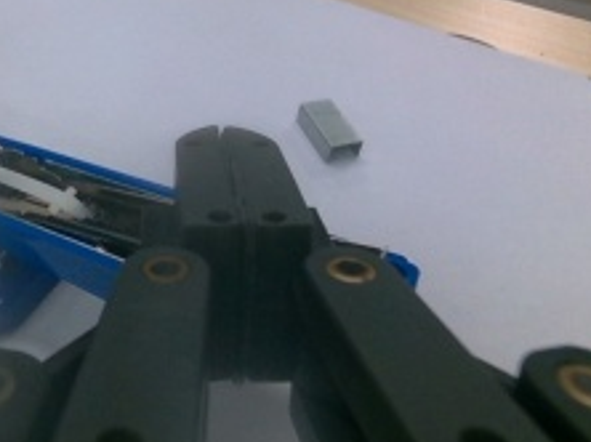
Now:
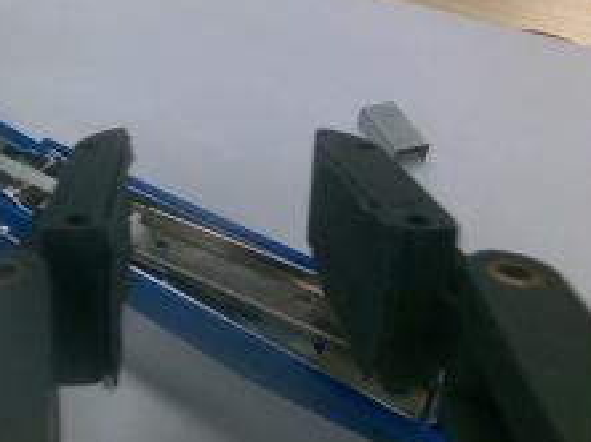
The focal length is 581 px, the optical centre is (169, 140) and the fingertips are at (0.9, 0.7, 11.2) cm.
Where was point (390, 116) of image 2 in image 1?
[327, 113]
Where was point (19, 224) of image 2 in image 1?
out of view
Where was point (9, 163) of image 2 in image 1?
out of view
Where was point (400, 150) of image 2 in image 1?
[335, 146]
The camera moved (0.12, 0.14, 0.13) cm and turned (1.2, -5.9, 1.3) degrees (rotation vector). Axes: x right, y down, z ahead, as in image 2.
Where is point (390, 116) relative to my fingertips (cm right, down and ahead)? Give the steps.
In image 1: (327, 113)
Lens distortion: small
Without the rotation = (327, 113) rotated by (-1.2, 5.9, -1.3) degrees = (393, 120)
Shift in y = 120 - 116 = 4 px, too small to triangulate
Depth by eye ~ 19.8 cm
Right of the camera = (x - centre x) * depth / focal length = (390 - 169) * 19.8 / 581 = 7.5 cm
Down from the camera = (y - centre y) * depth / focal length = (116 - 140) * 19.8 / 581 = -0.8 cm
From the fingertips = (right, down, depth) - fingertips = (7.5, -0.8, 19.8) - (0.9, 0.7, 11.2) = (6.6, -1.5, 8.6) cm
If I closed now, would that point be between the fingertips? no
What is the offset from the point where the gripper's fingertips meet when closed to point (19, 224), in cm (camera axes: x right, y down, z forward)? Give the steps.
In image 1: out of view, so can't triangulate
Depth by eye ~ 14.1 cm
Right of the camera = (x - centre x) * depth / focal length = (19 - 169) * 14.1 / 581 = -3.6 cm
Down from the camera = (y - centre y) * depth / focal length = (224 - 140) * 14.1 / 581 = 2.0 cm
From the fingertips = (right, down, depth) - fingertips = (-3.6, 2.0, 14.1) - (0.9, 0.7, 11.2) = (-4.5, 1.3, 2.9) cm
If I closed now, would that point be between the fingertips? no
